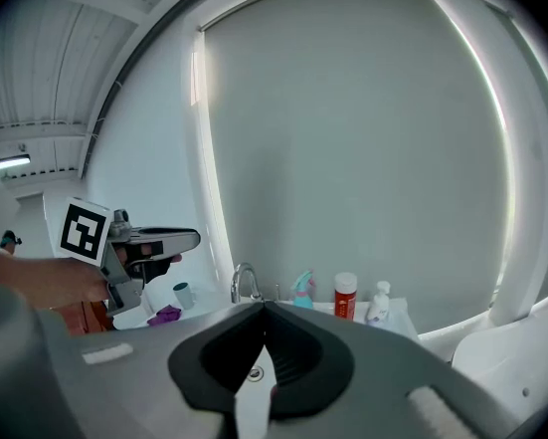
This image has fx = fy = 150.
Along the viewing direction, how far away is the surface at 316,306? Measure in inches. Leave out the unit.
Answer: 20.1
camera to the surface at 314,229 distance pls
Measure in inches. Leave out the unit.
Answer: 23.6
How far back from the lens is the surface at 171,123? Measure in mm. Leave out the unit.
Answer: 574
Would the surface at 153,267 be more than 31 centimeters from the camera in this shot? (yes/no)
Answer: no
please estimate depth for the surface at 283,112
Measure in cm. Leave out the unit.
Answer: 55.1
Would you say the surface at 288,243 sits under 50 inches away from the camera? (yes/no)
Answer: yes
